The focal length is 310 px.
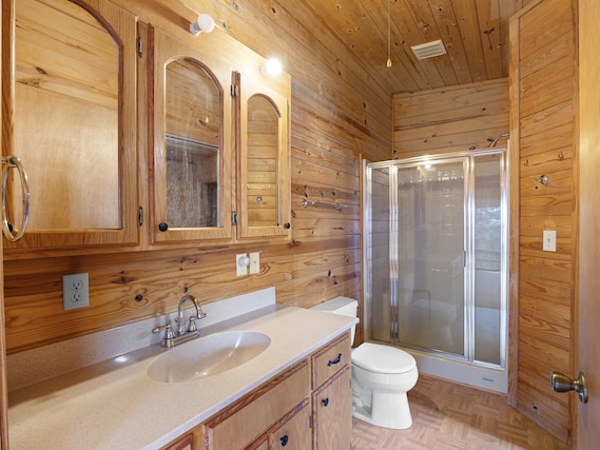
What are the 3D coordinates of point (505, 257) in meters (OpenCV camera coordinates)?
(1.48, 0.24, 2.18)

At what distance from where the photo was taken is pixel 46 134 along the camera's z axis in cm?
84

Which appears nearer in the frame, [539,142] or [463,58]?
[539,142]

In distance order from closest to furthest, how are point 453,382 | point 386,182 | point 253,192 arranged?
point 253,192
point 453,382
point 386,182

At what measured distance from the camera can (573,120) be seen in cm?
160

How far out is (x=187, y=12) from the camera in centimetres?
109

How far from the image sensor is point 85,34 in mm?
876

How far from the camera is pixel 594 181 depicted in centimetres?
63

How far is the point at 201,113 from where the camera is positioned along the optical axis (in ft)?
3.92

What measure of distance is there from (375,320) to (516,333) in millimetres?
1161

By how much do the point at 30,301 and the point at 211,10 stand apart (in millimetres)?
1352

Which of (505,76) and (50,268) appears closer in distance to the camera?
(50,268)

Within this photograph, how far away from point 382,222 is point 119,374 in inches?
91.5

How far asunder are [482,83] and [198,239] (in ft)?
10.4

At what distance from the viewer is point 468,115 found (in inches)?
120

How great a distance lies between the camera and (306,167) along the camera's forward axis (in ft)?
6.80

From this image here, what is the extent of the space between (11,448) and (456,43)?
313 cm

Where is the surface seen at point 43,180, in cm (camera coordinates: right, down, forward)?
(-65, -11, 83)

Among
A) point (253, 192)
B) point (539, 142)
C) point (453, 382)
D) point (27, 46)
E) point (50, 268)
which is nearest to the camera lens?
point (27, 46)

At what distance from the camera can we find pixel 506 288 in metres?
2.17

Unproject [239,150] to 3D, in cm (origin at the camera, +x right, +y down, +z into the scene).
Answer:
(-24, -30, 128)

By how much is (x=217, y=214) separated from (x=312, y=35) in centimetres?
161
